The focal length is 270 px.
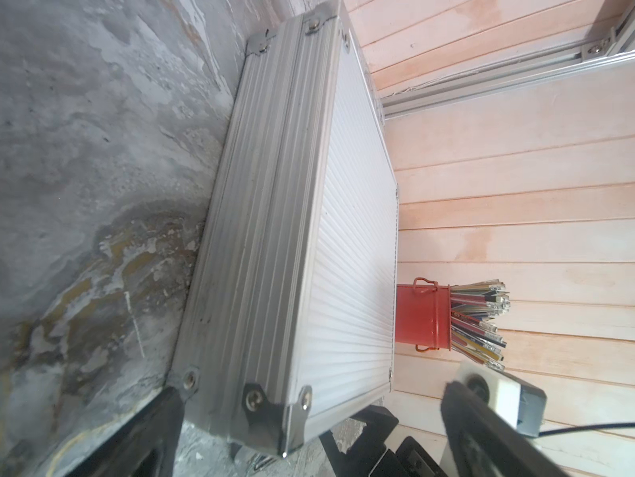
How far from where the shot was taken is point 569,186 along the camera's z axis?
483 mm

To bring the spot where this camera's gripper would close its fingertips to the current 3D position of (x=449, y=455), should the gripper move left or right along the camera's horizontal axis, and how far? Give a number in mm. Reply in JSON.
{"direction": "right", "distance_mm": 100}

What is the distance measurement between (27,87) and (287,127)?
0.303ft

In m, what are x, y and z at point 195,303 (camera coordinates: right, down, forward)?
(-0.057, 0.028, 0.123)

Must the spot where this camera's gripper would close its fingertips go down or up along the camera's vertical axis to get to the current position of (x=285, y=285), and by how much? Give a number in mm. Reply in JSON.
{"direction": "up", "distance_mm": 35}

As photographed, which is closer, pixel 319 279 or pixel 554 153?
pixel 319 279

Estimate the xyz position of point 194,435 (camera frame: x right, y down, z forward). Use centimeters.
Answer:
(-6.0, 9.0, 12.8)

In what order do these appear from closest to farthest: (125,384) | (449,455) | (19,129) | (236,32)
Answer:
(19,129) < (125,384) < (236,32) < (449,455)

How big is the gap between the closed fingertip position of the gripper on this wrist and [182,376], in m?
0.06

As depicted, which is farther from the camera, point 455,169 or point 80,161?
point 455,169

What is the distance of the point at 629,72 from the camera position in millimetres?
461

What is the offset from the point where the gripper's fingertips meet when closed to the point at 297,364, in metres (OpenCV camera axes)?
(-0.006, -0.010, 0.002)

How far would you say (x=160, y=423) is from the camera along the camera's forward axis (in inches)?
3.09

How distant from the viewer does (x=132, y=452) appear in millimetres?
66

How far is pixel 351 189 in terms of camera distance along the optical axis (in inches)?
6.63

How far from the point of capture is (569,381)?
0.46m

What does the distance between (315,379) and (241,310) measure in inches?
1.63

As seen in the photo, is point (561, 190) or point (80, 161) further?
point (561, 190)

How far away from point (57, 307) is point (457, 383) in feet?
0.44

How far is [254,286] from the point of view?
112 millimetres

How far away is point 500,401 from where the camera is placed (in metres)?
0.17

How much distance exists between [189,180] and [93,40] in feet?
0.18

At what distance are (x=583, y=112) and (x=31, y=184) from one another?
28.04 inches

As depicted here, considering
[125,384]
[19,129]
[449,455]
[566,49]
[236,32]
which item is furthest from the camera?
[566,49]

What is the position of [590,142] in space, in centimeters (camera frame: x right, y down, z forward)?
(47.6, -15.7, 47.6)

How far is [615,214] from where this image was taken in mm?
455

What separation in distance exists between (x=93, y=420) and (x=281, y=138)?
0.13 metres
